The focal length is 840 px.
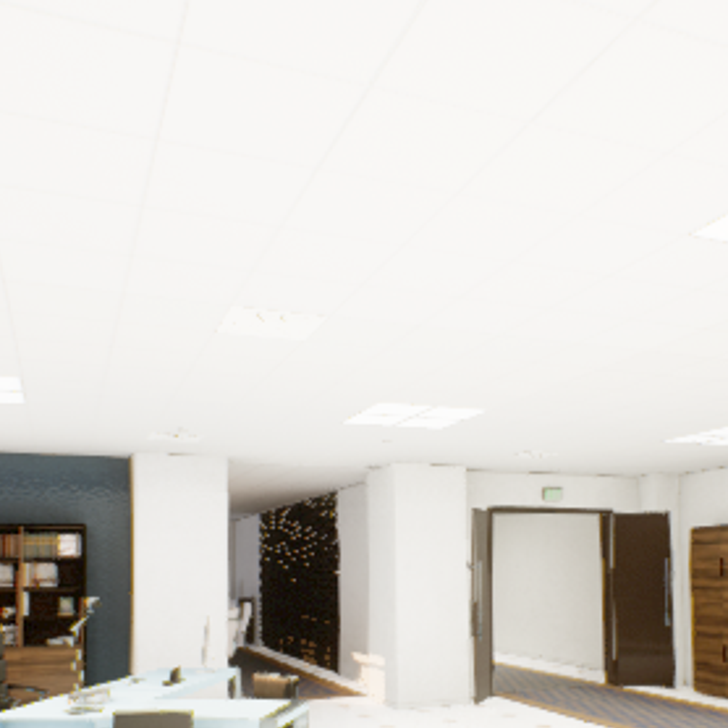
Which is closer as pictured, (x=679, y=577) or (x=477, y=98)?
(x=477, y=98)

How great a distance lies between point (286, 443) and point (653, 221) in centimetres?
591

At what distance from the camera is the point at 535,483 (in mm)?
11328

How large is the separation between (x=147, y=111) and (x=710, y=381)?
4.56m

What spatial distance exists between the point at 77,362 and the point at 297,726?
9.61ft

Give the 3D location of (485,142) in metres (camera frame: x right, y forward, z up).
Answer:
(0.39, 2.74, 0.65)

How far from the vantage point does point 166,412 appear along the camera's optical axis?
276 inches

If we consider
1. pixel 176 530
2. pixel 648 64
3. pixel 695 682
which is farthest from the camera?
pixel 695 682

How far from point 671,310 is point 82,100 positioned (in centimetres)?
297

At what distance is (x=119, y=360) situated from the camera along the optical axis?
5.36m

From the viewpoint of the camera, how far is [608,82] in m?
2.41

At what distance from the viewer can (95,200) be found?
10.4ft

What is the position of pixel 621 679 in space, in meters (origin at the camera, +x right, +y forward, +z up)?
(3.67, 10.99, -4.47)

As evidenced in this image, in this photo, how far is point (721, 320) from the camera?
177 inches

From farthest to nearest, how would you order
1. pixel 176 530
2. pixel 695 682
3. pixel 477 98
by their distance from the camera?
pixel 695 682, pixel 176 530, pixel 477 98

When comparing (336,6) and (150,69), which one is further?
(150,69)

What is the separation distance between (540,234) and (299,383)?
9.48 ft

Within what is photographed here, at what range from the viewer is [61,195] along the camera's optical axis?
314 centimetres

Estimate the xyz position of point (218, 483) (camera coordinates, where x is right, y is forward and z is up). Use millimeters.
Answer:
(-1614, 9526, -1414)

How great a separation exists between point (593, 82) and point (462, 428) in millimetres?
5552

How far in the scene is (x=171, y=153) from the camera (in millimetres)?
2840

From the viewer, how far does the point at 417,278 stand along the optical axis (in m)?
3.91

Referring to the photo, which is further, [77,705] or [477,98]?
[77,705]
